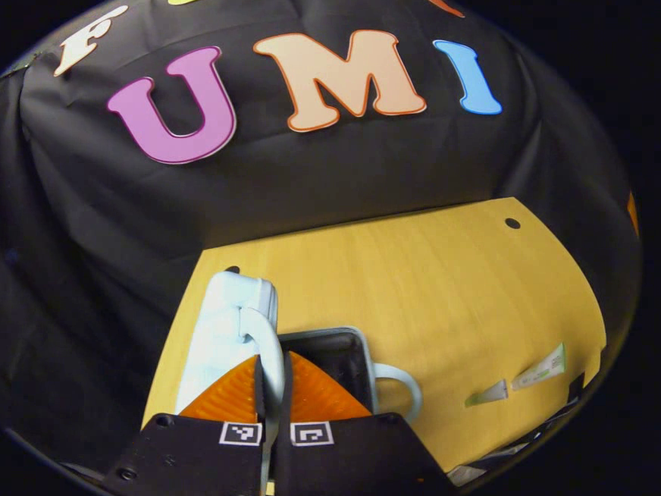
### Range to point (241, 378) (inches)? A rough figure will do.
4 inches

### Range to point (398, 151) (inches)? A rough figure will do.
17 inches

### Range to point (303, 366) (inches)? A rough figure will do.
5 inches

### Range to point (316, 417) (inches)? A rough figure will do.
3 inches

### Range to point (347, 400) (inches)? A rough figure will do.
4 inches

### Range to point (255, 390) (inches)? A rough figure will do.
4 inches

